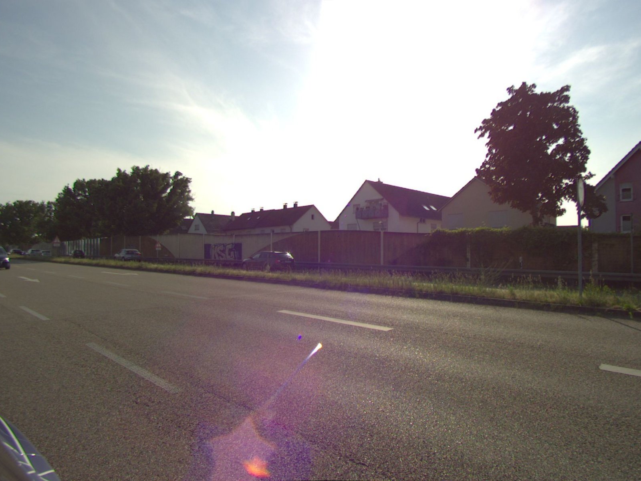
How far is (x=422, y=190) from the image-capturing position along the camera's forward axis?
2531 inches

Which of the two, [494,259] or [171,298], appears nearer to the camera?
[171,298]

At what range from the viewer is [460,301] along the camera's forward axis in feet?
31.3

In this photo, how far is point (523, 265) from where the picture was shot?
2000 cm

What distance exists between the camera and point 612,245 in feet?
56.8

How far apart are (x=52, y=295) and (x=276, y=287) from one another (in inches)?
264

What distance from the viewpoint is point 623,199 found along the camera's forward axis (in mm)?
34069

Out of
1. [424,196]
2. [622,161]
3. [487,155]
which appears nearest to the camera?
[487,155]

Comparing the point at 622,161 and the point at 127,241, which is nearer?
the point at 622,161

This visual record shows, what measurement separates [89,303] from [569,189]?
25475mm

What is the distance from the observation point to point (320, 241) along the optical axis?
30.5 m

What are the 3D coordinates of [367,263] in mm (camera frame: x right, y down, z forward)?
(2926, 1417, 25023)

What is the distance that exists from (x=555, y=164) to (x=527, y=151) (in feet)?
5.35

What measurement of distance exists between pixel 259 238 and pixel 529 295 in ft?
95.1

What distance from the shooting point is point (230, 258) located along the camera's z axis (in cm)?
3625

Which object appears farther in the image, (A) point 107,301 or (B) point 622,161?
(B) point 622,161

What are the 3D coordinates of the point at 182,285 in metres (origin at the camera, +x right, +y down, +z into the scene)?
(-4.94, 1.58, 14.44)

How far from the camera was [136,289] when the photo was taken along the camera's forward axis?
44.0ft

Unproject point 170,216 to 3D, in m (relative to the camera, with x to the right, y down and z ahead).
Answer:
(-24.40, -3.75, 65.61)

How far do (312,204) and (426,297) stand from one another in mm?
59098

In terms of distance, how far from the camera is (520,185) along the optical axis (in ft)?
75.2

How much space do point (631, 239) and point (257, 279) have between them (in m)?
16.0

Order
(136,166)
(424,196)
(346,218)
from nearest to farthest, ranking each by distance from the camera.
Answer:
(346,218) → (424,196) → (136,166)
